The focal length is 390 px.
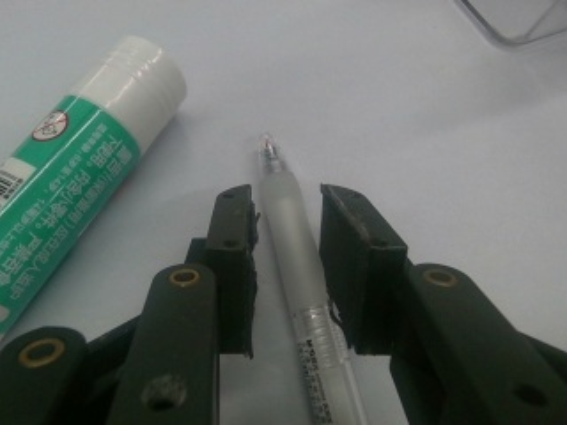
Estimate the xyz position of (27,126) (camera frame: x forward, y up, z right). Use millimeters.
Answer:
(118, 28, -84)

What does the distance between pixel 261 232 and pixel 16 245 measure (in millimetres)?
63

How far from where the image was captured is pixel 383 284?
74mm

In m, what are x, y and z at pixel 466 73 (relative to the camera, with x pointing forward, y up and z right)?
(0.151, 0.052, 0.068)

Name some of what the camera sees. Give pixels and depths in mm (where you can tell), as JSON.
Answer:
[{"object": "clear pen", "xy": [298, 257]}, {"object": "glue stick", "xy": [23, 216], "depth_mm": 82}]

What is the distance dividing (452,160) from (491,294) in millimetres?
45

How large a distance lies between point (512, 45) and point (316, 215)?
0.367 feet

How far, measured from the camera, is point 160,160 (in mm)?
119

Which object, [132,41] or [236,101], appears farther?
[236,101]

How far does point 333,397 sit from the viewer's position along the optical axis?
3.58 inches

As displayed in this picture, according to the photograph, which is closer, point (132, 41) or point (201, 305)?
point (201, 305)

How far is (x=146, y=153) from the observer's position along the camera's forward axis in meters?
0.119

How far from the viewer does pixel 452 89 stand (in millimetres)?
146

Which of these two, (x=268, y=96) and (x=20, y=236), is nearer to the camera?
(x=20, y=236)

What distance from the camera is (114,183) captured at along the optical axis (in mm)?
100

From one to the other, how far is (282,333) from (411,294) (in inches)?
1.74

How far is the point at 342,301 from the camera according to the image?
0.084m

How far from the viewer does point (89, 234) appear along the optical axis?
106 mm
